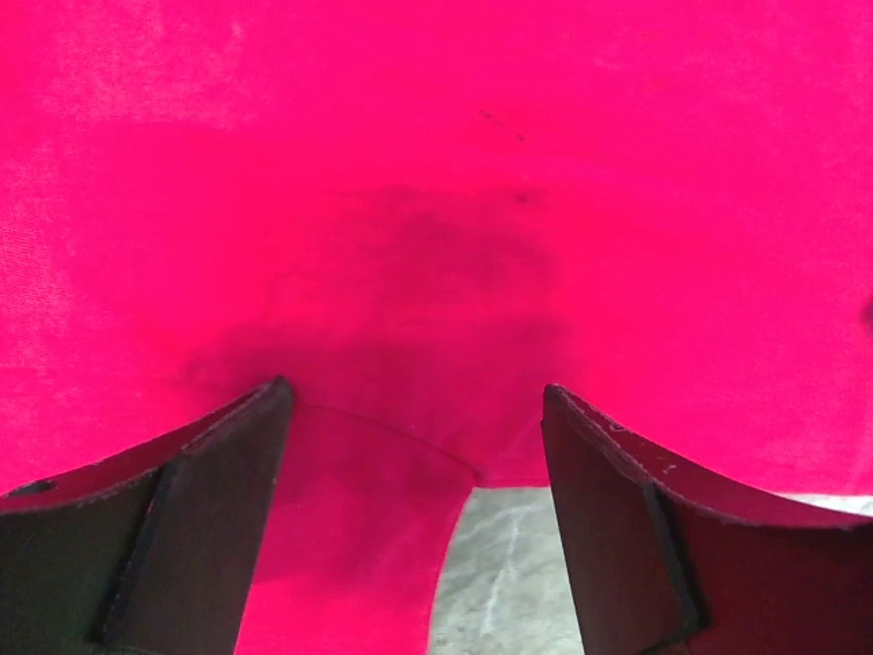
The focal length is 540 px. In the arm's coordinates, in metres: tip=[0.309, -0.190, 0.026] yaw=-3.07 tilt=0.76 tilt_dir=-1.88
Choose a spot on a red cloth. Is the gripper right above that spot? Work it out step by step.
Red cloth: at (437, 205)
Where the gripper would land: (401, 382)
Offset right in the picture ≈ 0.011 m
Offset up in the picture ≈ 0.052 m
Picture right, in the arm's axes = (cos(yaw), sin(yaw)) = (cos(-3.07), sin(-3.07)) = (-0.997, -0.072)
Picture up, in the arm's axes = (-sin(yaw), cos(yaw)) = (0.072, -0.997)
Move = offset right × picture right + offset up × picture up = 0.011 × (-0.997, -0.072) + 0.052 × (0.072, -0.997) = (-0.007, -0.053) m
Target = tip + move = (0.309, -0.190) + (-0.007, -0.053) = (0.302, -0.243) m
Distance to move = √((-0.007)² + (-0.053)²) = 0.053 m
Lined up (within 0.02 m)? 0.053 ≥ 0.02, so no
